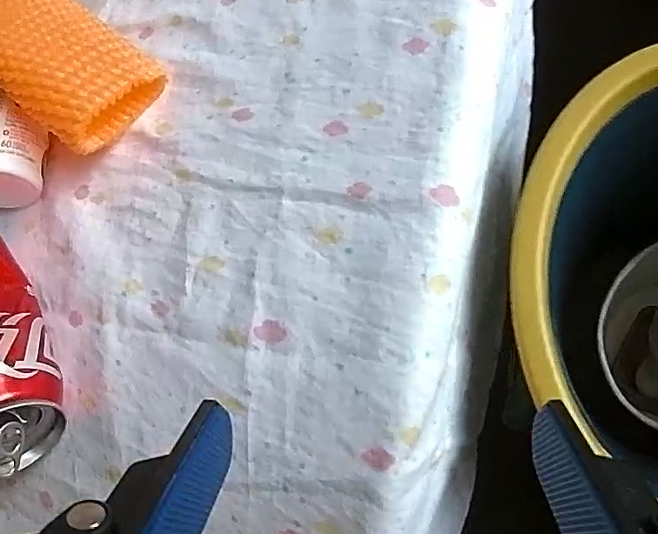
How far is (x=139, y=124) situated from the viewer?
223 millimetres

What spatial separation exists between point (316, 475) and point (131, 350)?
87mm

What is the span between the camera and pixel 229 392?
0.178 metres

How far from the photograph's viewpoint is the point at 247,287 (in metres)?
0.184

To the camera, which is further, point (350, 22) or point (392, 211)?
point (350, 22)

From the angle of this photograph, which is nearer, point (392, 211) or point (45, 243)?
point (392, 211)

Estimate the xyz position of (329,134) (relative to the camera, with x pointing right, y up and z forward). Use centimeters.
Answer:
(0.0, 4.7, 18.6)

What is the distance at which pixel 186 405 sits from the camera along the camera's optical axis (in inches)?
7.21

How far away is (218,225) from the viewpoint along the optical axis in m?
0.194

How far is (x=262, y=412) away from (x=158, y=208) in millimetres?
92

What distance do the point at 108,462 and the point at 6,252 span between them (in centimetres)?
10.5

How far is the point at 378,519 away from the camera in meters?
0.151

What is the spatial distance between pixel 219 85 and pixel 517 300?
0.146 metres

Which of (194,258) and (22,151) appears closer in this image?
(194,258)

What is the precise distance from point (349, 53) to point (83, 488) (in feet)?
0.669

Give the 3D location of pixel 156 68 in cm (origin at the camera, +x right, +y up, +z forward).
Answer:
(-7.6, 8.6, 21.3)

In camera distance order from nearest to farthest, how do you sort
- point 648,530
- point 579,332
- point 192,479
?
1. point 648,530
2. point 192,479
3. point 579,332

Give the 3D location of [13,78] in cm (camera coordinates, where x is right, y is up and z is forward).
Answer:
(-13.8, 8.1, 19.2)

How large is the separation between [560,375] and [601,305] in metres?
0.155

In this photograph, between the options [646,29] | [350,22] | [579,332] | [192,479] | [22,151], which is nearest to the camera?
[192,479]

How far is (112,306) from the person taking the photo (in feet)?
0.671

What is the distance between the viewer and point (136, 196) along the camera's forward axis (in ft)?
0.701

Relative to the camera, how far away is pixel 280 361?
0.173 meters
